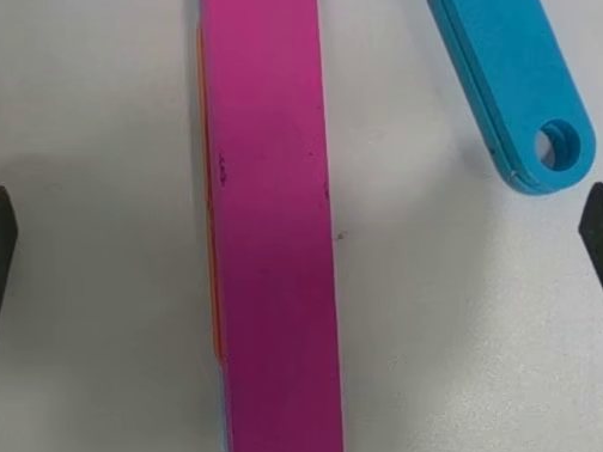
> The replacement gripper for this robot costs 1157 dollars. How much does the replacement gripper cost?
The replacement gripper costs 1157 dollars.
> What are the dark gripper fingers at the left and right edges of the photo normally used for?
Grasping objects
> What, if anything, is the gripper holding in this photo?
The gripper is not holding anything.
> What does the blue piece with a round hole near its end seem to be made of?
Plastic
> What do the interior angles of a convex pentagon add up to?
The interior angles of a convex pentagon add up to 540 degrees.
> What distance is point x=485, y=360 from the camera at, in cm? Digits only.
15.2
